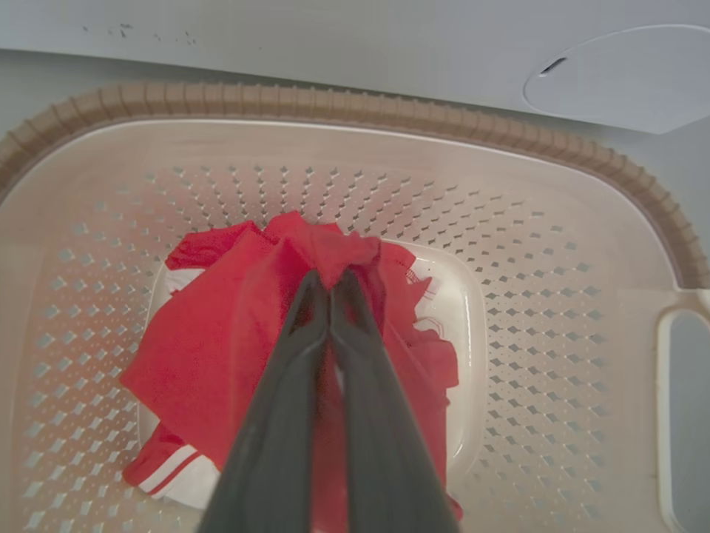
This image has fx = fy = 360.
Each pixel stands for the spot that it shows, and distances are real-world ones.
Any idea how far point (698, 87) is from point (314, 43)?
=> 26.1 cm
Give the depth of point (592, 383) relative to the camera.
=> 20.9 cm
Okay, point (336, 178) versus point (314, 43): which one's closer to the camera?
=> Point (336, 178)
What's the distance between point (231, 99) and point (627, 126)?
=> 32.6 cm
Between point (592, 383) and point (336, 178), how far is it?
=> 18.3 cm
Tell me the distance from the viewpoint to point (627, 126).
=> 30.4 cm
